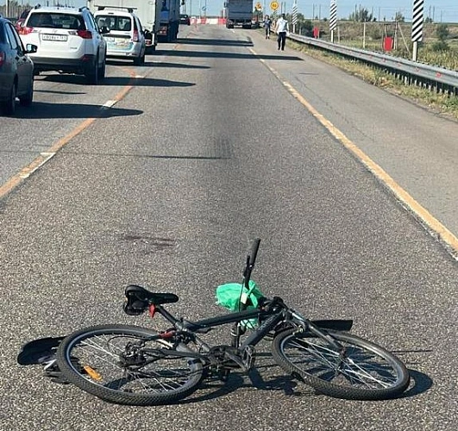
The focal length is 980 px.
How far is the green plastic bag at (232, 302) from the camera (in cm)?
507.0
